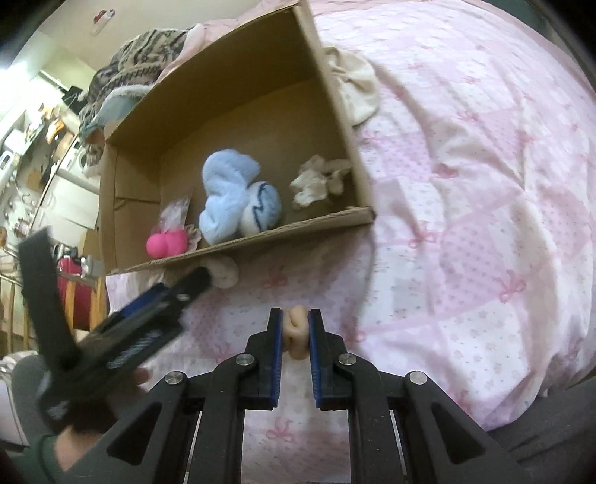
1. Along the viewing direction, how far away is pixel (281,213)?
approximately 206 mm
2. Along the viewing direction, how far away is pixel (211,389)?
approximately 62 mm
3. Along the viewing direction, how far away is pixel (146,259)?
approximately 260 mm
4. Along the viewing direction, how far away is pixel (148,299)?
approximately 189 mm
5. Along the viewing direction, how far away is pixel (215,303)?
approximately 222 mm
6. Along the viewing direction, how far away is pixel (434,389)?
approximately 58 mm
